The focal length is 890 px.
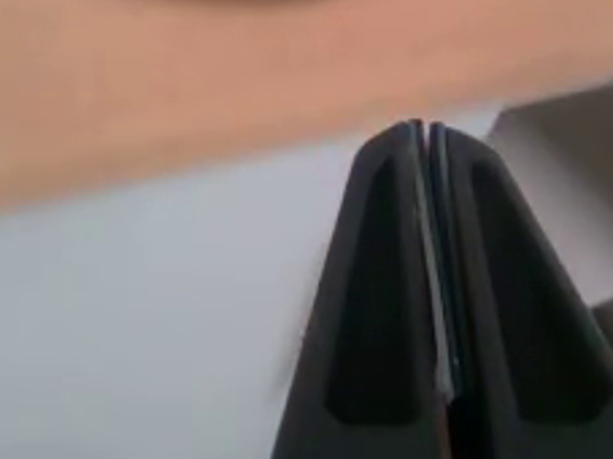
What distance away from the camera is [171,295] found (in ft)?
1.068

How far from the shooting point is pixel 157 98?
0.720ft

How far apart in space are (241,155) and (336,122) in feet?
0.089

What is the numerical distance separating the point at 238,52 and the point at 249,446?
35.2 cm

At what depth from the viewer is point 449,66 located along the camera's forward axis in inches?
9.93

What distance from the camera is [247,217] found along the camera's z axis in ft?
0.972

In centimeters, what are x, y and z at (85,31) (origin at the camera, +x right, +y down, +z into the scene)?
(-5.7, -5.2, 23.0)

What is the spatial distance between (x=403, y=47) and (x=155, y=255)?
4.21 inches

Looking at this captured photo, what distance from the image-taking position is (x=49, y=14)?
0.231 m

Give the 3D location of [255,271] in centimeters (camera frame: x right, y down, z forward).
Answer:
(-1.9, 1.6, 34.0)

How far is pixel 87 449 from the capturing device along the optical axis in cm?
42.1

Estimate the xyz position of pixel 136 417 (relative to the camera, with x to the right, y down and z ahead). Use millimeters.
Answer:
(-78, 87, 416)

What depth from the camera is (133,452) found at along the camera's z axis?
453mm

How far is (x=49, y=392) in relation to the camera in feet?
1.154

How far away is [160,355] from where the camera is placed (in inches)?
14.54
